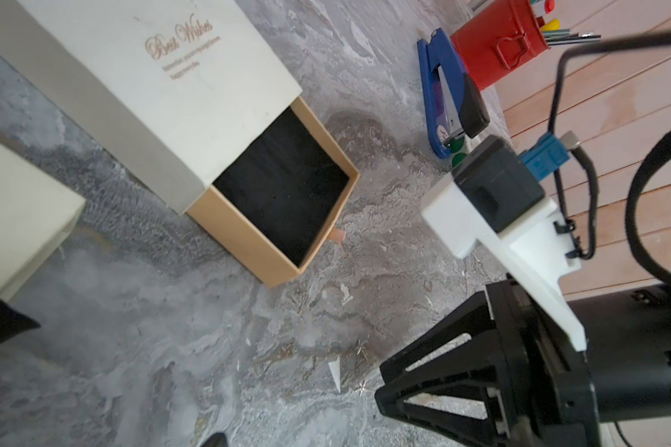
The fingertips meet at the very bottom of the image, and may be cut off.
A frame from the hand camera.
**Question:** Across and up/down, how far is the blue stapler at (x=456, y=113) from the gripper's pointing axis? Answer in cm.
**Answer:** Shift 9.8 centimetres to the right and 4.6 centimetres up.

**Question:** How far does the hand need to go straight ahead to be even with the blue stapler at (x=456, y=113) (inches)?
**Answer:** 13.3 inches more.

